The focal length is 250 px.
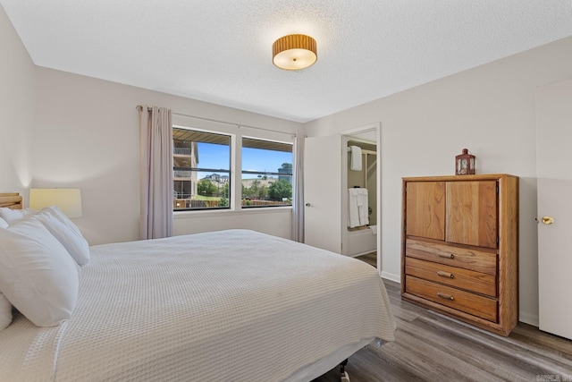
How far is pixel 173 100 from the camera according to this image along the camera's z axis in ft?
11.2

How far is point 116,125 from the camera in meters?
3.04

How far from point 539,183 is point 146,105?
4.20 metres

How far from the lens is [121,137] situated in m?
3.08

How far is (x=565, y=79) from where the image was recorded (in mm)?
2143

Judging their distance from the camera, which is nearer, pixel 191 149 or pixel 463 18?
pixel 463 18

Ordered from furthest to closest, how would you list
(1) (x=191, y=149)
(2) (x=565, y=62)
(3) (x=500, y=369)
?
(1) (x=191, y=149)
(2) (x=565, y=62)
(3) (x=500, y=369)

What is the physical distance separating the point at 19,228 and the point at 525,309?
3.69m

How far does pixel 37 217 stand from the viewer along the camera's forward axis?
58.2 inches

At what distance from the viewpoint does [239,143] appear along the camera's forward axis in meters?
4.01

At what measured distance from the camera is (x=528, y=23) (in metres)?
1.95

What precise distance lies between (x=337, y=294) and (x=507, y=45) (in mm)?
2635

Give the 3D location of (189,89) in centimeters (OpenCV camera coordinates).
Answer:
(-124, -130, 327)

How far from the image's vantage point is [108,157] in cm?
300

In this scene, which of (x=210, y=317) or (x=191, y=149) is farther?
(x=191, y=149)

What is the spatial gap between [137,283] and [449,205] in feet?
8.67

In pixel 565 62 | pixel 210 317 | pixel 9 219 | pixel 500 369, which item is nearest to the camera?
pixel 210 317

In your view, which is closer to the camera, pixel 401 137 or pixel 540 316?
pixel 540 316

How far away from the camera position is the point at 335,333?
141 centimetres

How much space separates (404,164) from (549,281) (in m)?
1.73

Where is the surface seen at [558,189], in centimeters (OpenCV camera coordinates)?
(225, -1, 210)

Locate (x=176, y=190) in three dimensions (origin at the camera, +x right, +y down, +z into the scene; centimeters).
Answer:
(-155, -1, 358)

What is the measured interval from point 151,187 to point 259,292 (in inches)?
98.1
